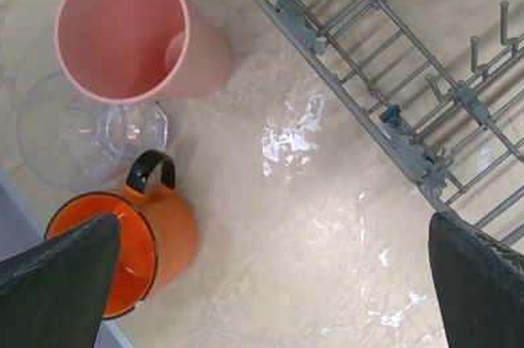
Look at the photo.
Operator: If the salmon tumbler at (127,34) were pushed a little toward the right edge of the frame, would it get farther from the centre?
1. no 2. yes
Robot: 1. no
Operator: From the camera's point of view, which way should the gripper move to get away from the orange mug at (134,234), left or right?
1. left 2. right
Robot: 2. right
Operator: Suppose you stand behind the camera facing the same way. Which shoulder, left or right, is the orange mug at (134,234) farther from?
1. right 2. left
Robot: 1. right
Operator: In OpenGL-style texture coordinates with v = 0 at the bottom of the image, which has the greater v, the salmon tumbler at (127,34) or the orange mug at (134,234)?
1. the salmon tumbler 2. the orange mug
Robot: 1. the salmon tumbler
